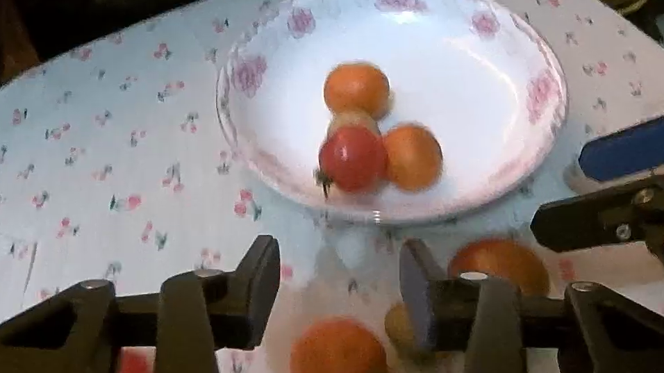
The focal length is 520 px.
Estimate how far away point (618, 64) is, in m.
0.308
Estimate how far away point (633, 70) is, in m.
0.303
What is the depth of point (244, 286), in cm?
11.4
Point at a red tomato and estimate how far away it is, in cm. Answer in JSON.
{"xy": [353, 156], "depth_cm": 21.8}
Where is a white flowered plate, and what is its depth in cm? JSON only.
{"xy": [468, 71], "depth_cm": 30.0}
